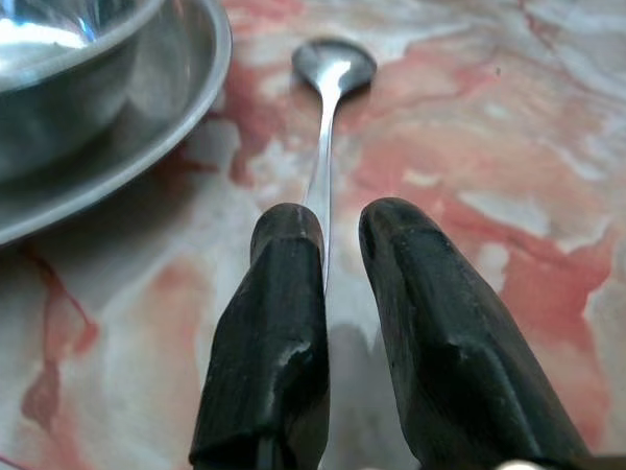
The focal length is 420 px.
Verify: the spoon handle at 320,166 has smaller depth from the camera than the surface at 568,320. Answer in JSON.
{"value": false}
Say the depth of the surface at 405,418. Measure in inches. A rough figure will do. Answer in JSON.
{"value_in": 3}
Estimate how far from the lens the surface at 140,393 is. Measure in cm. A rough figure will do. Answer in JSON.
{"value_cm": 11}
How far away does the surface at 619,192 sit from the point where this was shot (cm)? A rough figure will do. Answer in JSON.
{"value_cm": 17}
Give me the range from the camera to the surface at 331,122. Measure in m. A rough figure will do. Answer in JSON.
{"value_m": 0.18}
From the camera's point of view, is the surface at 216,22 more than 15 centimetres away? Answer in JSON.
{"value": true}
